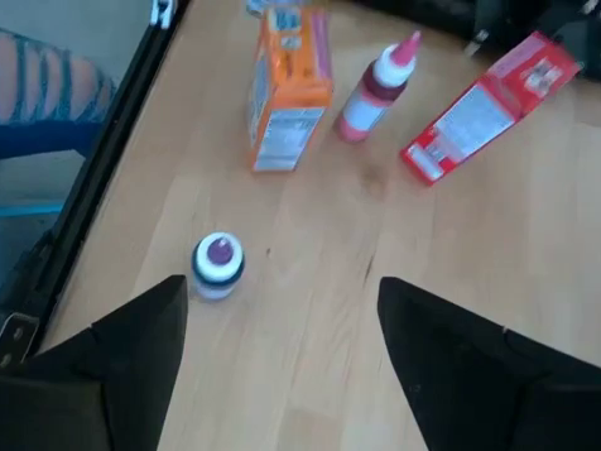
- I'm trying to aim at the orange box located at (289, 89) — tell me the sideways and up/down shift. Reply in plain English.
- The end effector points straight at the orange box located at (289, 89) after shifting 1.4 cm right and 4.6 cm up.
- Is the tool tip left of the violet bottle located at (217, 259)? Yes or no?
- No.
- By how much should the gripper move forward to bring its tips level with the violet bottle located at (217, 259)? Reply in plain English.
- Along the tool axis, the violet bottle located at (217, 259) sits beyond the tool tip by 12.2 cm.
- How far does the hand need to go straight ahead to be even with the orange box located at (289, 89)? Reply in plain English.
- The axial distance from the jaws to the orange box located at (289, 89) is 17.4 cm.
